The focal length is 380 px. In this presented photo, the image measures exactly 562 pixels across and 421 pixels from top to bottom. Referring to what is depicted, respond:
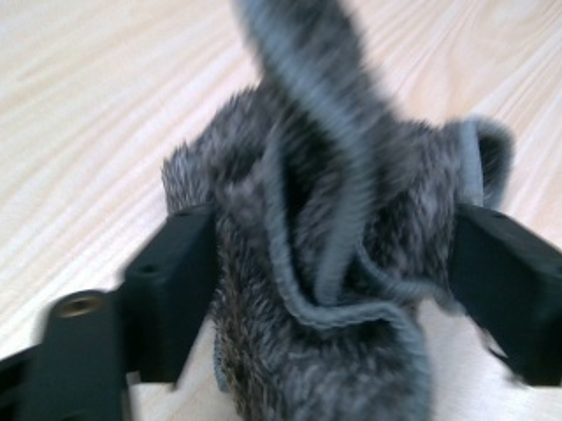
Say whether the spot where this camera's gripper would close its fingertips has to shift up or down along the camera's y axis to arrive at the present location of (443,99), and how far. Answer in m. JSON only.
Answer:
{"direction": "up", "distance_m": 0.066}

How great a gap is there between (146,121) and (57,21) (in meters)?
0.106

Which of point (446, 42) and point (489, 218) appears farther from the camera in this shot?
point (446, 42)

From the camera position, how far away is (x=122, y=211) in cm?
16.4

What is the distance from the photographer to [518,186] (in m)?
0.165

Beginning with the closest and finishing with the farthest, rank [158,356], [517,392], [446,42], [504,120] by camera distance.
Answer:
[158,356] → [517,392] → [504,120] → [446,42]

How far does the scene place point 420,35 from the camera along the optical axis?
0.221 m

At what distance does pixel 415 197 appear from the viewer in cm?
9.4

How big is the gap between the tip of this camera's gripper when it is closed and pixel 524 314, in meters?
0.055

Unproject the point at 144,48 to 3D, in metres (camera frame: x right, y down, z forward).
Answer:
(-0.077, -0.092, 0.220)

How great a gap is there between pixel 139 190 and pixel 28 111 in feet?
0.264

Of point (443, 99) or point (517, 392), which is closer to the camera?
point (517, 392)

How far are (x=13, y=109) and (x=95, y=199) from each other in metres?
0.077

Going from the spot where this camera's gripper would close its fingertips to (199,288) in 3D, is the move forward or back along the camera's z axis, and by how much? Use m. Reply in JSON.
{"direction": "back", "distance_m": 0.030}

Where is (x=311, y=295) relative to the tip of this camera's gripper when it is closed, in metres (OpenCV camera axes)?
(-0.009, 0.011, -0.030)

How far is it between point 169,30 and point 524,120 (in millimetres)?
202

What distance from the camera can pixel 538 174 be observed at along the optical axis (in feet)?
0.550

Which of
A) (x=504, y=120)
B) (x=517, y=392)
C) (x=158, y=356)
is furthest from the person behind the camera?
(x=504, y=120)

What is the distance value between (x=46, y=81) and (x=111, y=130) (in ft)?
0.179

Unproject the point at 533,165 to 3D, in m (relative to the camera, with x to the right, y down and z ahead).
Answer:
(0.118, -0.021, 0.171)

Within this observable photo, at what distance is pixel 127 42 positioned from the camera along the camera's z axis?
222 mm

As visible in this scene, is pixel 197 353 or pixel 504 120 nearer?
pixel 197 353

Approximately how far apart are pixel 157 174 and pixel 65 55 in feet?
0.344

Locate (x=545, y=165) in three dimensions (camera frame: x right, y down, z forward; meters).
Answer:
(0.124, -0.021, 0.170)

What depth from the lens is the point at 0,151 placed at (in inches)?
7.20

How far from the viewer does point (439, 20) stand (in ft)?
0.750

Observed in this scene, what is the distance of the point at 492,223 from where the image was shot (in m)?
0.081
